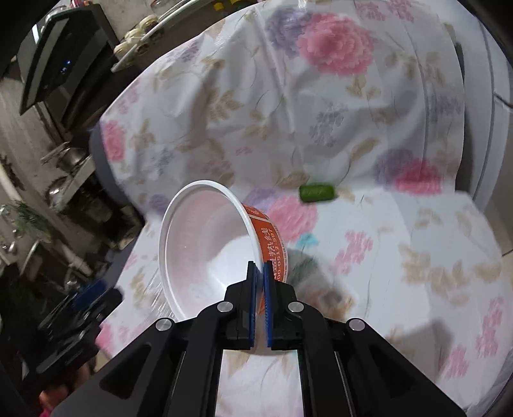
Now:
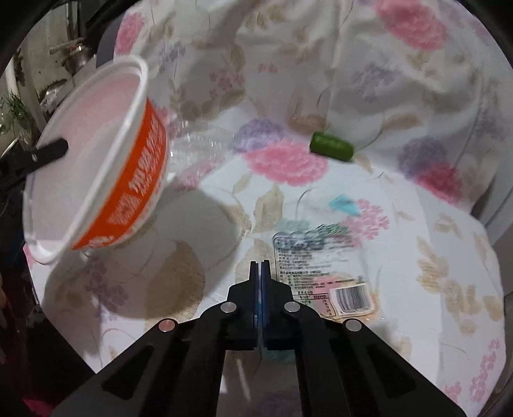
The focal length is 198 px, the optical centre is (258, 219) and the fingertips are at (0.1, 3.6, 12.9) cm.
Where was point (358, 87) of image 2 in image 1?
[318, 139]
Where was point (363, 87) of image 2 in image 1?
[321, 138]
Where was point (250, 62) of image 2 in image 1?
[229, 149]
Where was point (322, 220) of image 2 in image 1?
[319, 263]
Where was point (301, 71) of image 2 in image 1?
[269, 144]
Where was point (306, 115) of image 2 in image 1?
[288, 176]
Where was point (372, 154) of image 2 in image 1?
[350, 181]
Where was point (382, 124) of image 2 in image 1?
[349, 158]
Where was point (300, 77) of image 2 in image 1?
[270, 149]
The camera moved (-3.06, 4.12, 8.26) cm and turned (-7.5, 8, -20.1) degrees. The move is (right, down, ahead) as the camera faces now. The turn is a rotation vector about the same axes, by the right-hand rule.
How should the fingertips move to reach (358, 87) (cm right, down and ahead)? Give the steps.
In image 1: (318, 139)
Lens distortion: too large to triangulate
Depth ≈ 18.2 cm
Right of the camera ≈ 12.5 cm
Down from the camera ≈ -16.4 cm
Offset = (right, down, depth) - fingertips = (12.5, -16.4, 18.2) - (0.1, 3.6, 12.9) = (12.4, -20.0, 5.3) cm
Is that point where the fingertips would close? no
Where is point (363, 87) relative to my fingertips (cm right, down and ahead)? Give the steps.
In image 1: (321, 138)
Lens distortion: too large to triangulate
Depth ≈ 18.0 cm
Right of the camera ≈ 13.1 cm
Down from the camera ≈ -16.4 cm
Offset = (right, down, depth) - fingertips = (13.1, -16.4, 18.0) - (0.1, 3.6, 12.9) = (13.0, -20.0, 5.1) cm
Is that point where the fingertips would close? no
